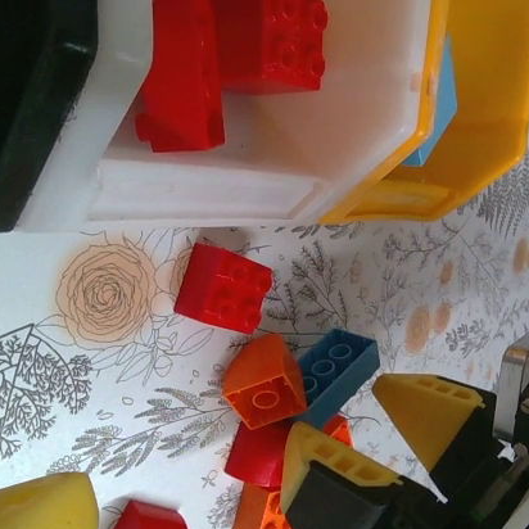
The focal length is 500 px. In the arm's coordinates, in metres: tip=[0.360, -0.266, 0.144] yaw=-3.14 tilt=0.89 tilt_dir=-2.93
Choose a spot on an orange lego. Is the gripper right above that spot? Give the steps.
Orange lego: pixel (265, 390)
Where the gripper would land: (33, 344)
Error right in the image ≈ 0.091 m
Error up in the image ≈ -0.045 m
Image right, in the arm's axes = (cos(yaw), sin(yaw)) = (cos(-3.14), sin(-3.14)) = (-1.000, -0.002)
Image up, in the arm's axes = (-sin(yaw), cos(yaw)) = (0.002, -1.000)
Move = error right × image right + error up × image up = 0.091 × (-1.000, -0.002) + (-0.045) × (0.002, -1.000) = (-0.091, 0.045) m
Target = tip + move = (0.360, -0.266) + (-0.091, 0.045) = (0.269, -0.221) m
Distance to move = √((-0.091)² + 0.045²) = 0.102 m
Lined up (within 0.02 m)? 0.102 ≥ 0.02, so no
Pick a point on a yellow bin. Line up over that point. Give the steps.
Yellow bin: pixel (496, 35)
Where the gripper would land: (33, 344)
Error right in the image ≈ 0.228 m
Error up in the image ≈ 0.122 m
Image right, in the arm's axes = (cos(yaw), sin(yaw)) = (cos(-3.14), sin(-3.14)) = (-1.000, -0.002)
Image up, in the arm's axes = (-sin(yaw), cos(yaw)) = (0.002, -1.000)
Move = error right × image right + error up × image up = 0.228 × (-1.000, -0.002) + 0.122 × (0.002, -1.000) = (-0.228, -0.122) m
Target = tip + move = (0.360, -0.266) + (-0.228, -0.122) = (0.132, -0.388) m
Distance to move = √((-0.228)² + (-0.122)²) = 0.259 m
Lined up already (within 0.02 m)? 0.259 ≥ 0.02, so no
